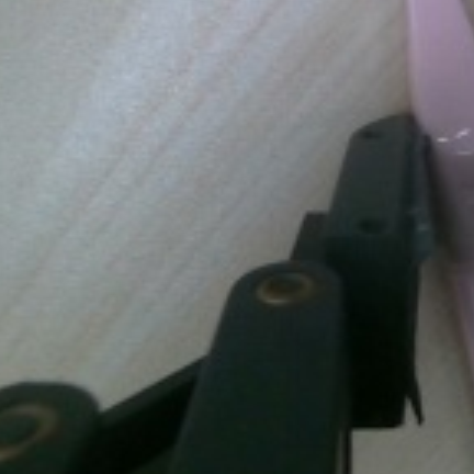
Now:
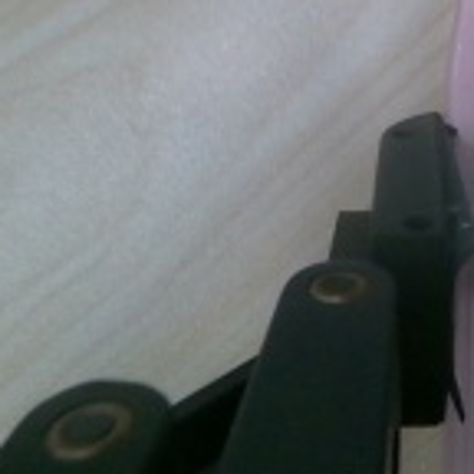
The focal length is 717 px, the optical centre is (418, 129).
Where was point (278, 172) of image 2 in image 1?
[76, 229]
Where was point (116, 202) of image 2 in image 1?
out of view
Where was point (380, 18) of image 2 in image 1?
[164, 18]
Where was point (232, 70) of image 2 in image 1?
out of view
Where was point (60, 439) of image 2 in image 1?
on the gripper
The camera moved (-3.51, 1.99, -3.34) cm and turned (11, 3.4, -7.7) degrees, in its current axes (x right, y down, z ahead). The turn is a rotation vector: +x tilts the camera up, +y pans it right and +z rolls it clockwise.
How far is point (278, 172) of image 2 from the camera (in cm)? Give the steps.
Same point in image 1: (76, 229)
Lens distortion: small
Corrected for the turn = (76, 229) rotated by (-11, -3.4, 7.7) degrees = (-14, 326)
Parallax in x = -14 - 278 = -292 px
Pixels from centre = -14 - 418 = -432 px
Depth = (focal length * move right - pixels from centre * move ahead) / parallax = (717 * (-3.51) - (-432) * (-3.34)) / (-292) = (-2516.67 - 1442.88) / (-292) = -3959.55 / (-292) = 13.6 cm
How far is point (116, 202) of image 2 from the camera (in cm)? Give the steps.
Same point in image 1: out of view, so can't triangulate
Depth by eye: about 13.1 cm
